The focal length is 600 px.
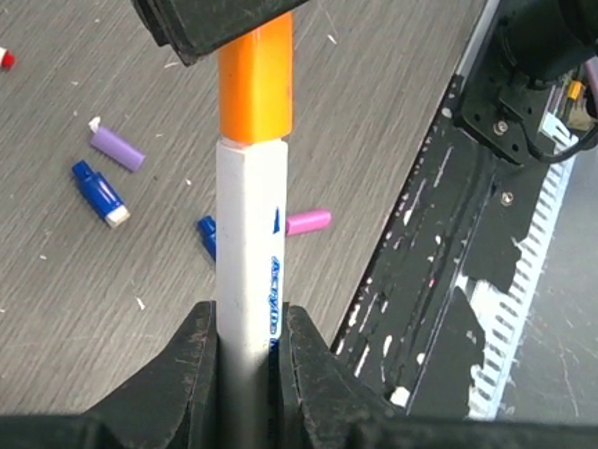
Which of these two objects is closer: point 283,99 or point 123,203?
point 283,99

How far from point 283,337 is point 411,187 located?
332 millimetres

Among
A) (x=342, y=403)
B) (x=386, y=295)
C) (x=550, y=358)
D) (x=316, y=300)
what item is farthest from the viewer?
(x=550, y=358)

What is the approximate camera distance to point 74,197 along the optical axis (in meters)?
0.323

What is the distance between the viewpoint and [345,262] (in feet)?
1.287

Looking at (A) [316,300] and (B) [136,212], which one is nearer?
(B) [136,212]

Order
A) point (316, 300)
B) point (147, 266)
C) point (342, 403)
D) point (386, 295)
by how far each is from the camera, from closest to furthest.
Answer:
point (342, 403), point (147, 266), point (316, 300), point (386, 295)

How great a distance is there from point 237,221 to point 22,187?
0.824 feet

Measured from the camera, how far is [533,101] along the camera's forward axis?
1.632 feet

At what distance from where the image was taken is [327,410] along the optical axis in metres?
0.080

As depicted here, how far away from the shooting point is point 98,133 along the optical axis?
331 mm

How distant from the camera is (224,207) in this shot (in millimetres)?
104

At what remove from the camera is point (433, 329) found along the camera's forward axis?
409 millimetres

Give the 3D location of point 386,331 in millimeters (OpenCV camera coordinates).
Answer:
(56, 70, 392)

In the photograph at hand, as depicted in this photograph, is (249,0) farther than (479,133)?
No

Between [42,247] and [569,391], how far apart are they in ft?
1.241

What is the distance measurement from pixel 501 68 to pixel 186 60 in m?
0.453

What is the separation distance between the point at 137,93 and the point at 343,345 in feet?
0.655

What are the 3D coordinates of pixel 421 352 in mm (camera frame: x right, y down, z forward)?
(80, 85, 400)

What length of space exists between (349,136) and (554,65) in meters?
0.179

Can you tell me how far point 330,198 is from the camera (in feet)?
1.311

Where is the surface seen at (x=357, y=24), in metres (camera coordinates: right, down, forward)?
(0.042, -0.146, 0.448)

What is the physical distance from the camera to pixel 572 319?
468 mm
